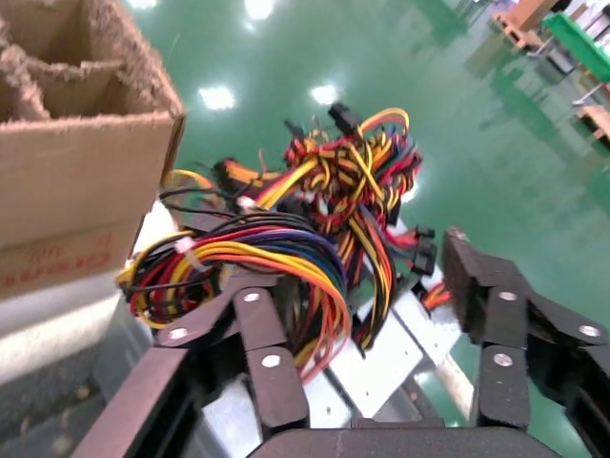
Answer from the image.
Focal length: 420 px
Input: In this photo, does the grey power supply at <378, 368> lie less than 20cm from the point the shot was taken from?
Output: no
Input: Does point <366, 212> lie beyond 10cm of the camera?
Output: yes
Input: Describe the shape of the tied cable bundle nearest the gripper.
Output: It is a rounded, looped bundle of many thin, curving wires.
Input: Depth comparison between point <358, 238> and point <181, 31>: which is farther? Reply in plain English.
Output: Point <181, 31> is further.
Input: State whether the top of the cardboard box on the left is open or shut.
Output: Open, with ragged edges
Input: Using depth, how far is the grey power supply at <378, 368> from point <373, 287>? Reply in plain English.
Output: 6.0cm or so.
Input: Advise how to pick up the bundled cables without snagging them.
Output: Grip the bundle around its tied middle and lift slowly so that loose wires and connectors don't catch.
